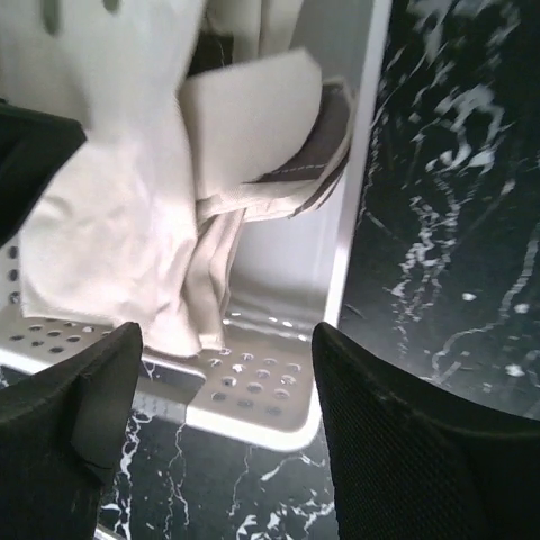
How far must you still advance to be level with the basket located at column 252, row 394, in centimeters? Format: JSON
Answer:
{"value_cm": 2}
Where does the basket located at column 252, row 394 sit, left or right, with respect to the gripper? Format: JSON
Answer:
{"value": "right"}
